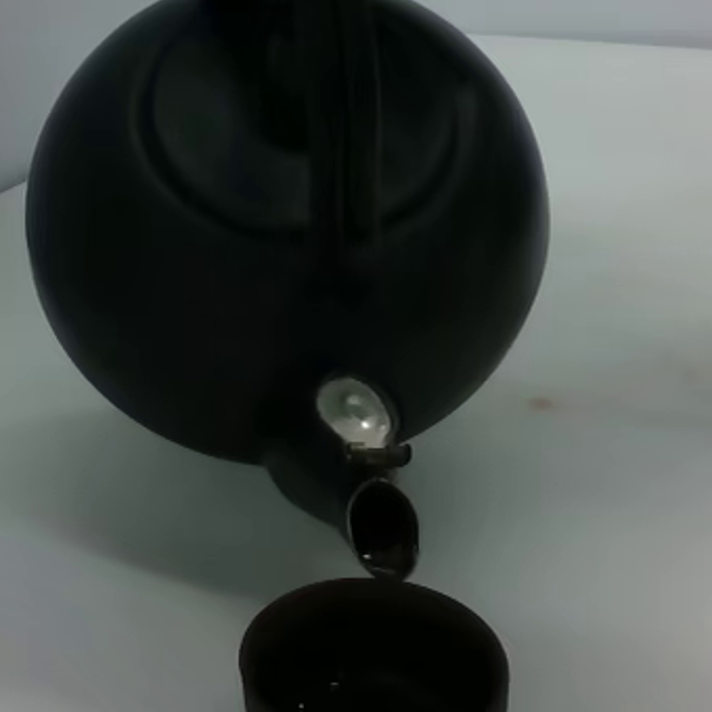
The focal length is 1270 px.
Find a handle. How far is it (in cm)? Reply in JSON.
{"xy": [319, 74], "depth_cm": 23.9}
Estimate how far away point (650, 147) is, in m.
0.595
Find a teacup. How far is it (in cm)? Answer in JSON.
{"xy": [375, 702], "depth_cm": 26.5}
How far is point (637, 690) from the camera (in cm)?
27.4
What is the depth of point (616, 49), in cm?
76.3
